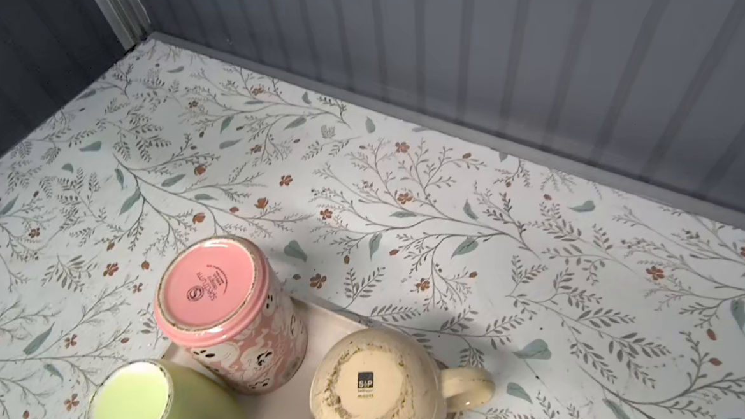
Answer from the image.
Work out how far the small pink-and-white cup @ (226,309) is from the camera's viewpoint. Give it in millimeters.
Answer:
293 mm
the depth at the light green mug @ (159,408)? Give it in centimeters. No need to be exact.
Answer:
28 cm
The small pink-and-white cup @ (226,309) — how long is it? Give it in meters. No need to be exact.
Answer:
0.13 m
